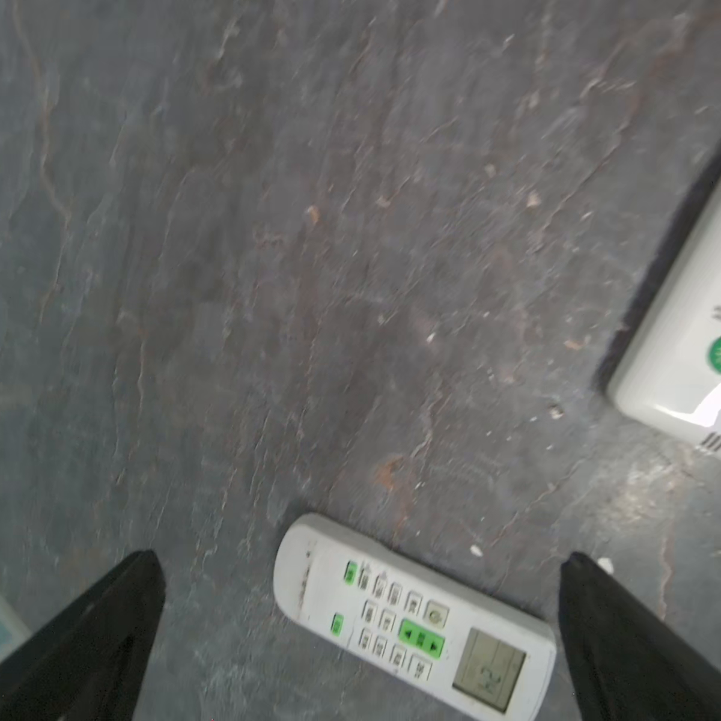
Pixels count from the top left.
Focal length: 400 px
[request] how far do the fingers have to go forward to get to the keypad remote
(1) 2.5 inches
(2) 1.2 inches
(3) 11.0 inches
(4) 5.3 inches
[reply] (1)
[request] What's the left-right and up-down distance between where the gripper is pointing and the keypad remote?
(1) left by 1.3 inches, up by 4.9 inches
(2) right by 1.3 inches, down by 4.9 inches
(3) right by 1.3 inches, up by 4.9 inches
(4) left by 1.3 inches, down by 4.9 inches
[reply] (2)
